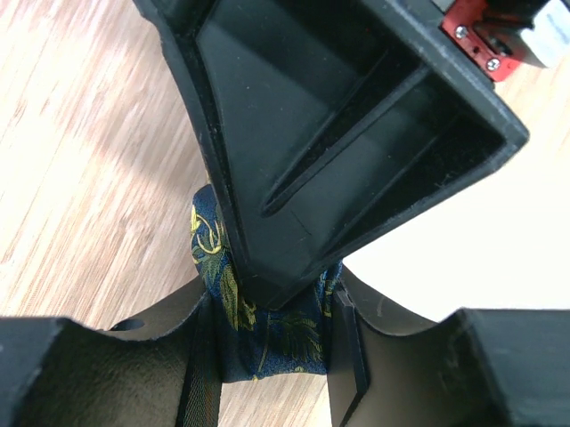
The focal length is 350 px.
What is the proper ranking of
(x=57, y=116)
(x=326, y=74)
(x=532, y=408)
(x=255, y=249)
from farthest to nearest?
(x=57, y=116) → (x=255, y=249) → (x=326, y=74) → (x=532, y=408)

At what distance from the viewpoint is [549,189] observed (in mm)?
152

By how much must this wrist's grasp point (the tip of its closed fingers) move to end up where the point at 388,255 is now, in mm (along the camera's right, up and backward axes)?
(48, 1, -2)

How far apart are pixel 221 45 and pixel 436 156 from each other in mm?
46

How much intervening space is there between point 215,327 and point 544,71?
169 mm

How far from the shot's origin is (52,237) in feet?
0.491

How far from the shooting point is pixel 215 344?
0.099 meters

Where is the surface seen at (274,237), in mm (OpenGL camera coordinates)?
(-3, -6, -89)

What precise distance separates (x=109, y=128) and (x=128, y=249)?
0.172 feet

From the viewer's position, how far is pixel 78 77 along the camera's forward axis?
14.7 centimetres

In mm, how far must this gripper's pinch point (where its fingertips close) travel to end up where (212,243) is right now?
52

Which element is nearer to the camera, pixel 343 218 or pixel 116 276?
pixel 343 218

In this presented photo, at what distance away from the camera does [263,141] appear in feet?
0.241

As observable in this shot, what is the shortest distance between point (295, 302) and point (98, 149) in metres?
0.109

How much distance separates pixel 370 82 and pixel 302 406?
143 millimetres

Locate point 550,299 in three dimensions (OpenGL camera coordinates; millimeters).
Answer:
(118, -37, -154)

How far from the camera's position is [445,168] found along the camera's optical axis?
6.8cm

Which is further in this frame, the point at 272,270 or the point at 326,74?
the point at 272,270

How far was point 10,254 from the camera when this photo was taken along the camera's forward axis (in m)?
0.150

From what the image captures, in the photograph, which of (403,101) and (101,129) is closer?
(403,101)

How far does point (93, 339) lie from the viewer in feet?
0.130

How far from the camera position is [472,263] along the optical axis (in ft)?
0.502

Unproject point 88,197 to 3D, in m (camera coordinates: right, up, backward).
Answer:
(-0.085, 0.008, -0.149)

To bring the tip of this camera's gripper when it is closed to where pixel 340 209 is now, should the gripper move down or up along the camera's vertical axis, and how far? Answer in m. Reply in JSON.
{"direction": "up", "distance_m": 0.020}

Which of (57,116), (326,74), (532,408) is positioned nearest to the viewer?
(532,408)

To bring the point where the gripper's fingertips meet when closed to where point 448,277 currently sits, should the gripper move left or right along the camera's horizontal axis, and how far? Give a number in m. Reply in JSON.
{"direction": "right", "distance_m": 0.075}

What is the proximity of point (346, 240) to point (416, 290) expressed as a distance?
83mm
